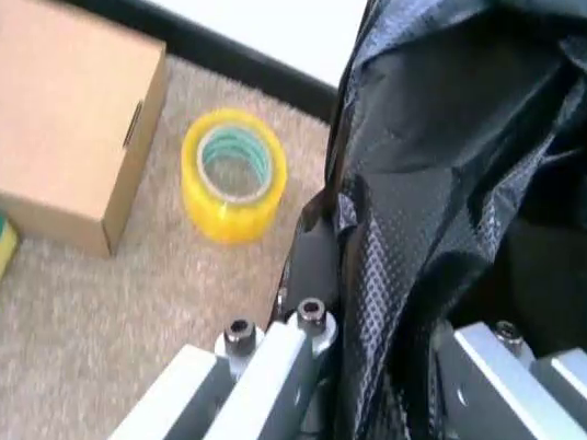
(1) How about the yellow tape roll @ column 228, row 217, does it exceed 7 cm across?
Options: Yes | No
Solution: Yes
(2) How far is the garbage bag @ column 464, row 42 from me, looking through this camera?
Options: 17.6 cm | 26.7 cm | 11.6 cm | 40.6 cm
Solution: 11.6 cm
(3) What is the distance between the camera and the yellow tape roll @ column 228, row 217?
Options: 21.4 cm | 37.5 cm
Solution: 37.5 cm
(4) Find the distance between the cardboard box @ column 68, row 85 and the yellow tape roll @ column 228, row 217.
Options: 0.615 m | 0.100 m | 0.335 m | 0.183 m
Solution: 0.183 m
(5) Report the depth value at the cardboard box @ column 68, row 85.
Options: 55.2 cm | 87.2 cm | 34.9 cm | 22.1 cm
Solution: 34.9 cm
